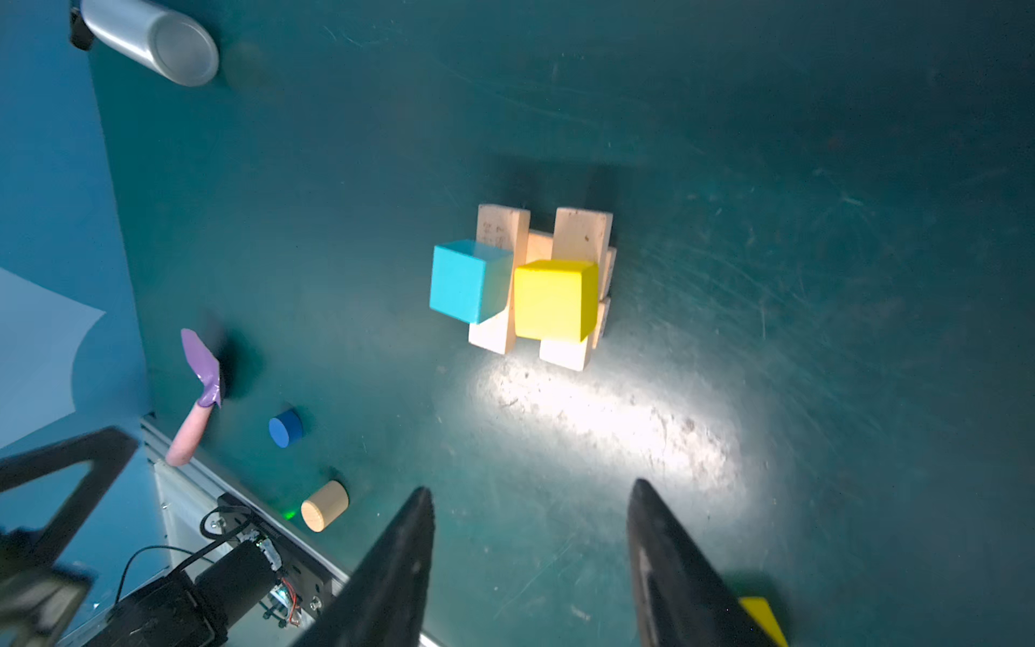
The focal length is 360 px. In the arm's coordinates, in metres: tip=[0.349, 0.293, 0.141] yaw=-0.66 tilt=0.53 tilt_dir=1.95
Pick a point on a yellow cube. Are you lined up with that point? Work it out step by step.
Yellow cube: pixel (555, 286)
Going straight down, the gripper lands at: (618, 346)
Offset right in the picture ≈ -0.015 m
Offset up in the picture ≈ 0.041 m
Picture right, in the arm's axes = (cos(yaw), sin(yaw)) = (cos(-0.66), sin(-0.66)) = (0.790, -0.613)
Picture up, in the arm's axes = (-sin(yaw), cos(yaw)) = (0.613, 0.790)
Move = offset right × picture right + offset up × picture up = -0.015 × (0.790, -0.613) + 0.041 × (0.613, 0.790) = (0.013, 0.042) m
New position = tip + move = (0.349, 0.293) + (0.013, 0.042) = (0.362, 0.335) m
Distance to move = √(0.013² + 0.042²) = 0.044 m
Lined up (within 0.02 m)? 0.044 ≥ 0.02, so no
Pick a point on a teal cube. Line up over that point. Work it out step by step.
Teal cube: pixel (472, 268)
Going straight down, the gripper lands at: (618, 346)
Offset right in the picture ≈ -0.055 m
Offset up in the picture ≈ 0.046 m
Picture right, in the arm's axes = (cos(yaw), sin(yaw)) = (cos(-0.66), sin(-0.66)) = (0.790, -0.613)
Picture up, in the arm's axes = (-sin(yaw), cos(yaw)) = (0.613, 0.790)
Move = offset right × picture right + offset up × picture up = -0.055 × (0.790, -0.613) + 0.046 × (0.613, 0.790) = (-0.015, 0.070) m
New position = tip + move = (0.349, 0.293) + (-0.015, 0.070) = (0.334, 0.363) m
Distance to move = √((-0.015)² + 0.070²) = 0.072 m
Lined up before the move (within 0.02 m)? 0.072 ≥ 0.02, so no
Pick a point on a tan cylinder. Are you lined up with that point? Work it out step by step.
Tan cylinder: pixel (321, 508)
Going straight down, the gripper lands at: (618, 346)
Offset right in the picture ≈ -0.253 m
Offset up in the picture ≈ -0.178 m
Picture right, in the arm's axes = (cos(yaw), sin(yaw)) = (cos(-0.66), sin(-0.66)) = (0.790, -0.613)
Picture up, in the arm's axes = (-sin(yaw), cos(yaw)) = (0.613, 0.790)
Move = offset right × picture right + offset up × picture up = -0.253 × (0.790, -0.613) + (-0.178) × (0.613, 0.790) = (-0.309, 0.014) m
New position = tip + move = (0.349, 0.293) + (-0.309, 0.014) = (0.040, 0.307) m
Distance to move = √((-0.309)² + 0.014²) = 0.309 m
Lined up (within 0.02 m)? 0.309 ≥ 0.02, so no
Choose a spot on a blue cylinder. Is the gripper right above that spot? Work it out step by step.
Blue cylinder: pixel (285, 425)
Going straight down, the gripper lands at: (618, 346)
Offset right in the picture ≈ -0.309 m
Offset up in the picture ≈ -0.119 m
Picture right, in the arm's axes = (cos(yaw), sin(yaw)) = (cos(-0.66), sin(-0.66)) = (0.790, -0.613)
Picture up, in the arm's axes = (-sin(yaw), cos(yaw)) = (0.613, 0.790)
Move = offset right × picture right + offset up × picture up = -0.309 × (0.790, -0.613) + (-0.119) × (0.613, 0.790) = (-0.317, 0.095) m
New position = tip + move = (0.349, 0.293) + (-0.317, 0.095) = (0.032, 0.388) m
Distance to move = √((-0.317)² + 0.095²) = 0.331 m
Lined up (within 0.02 m)? 0.331 ≥ 0.02, so no
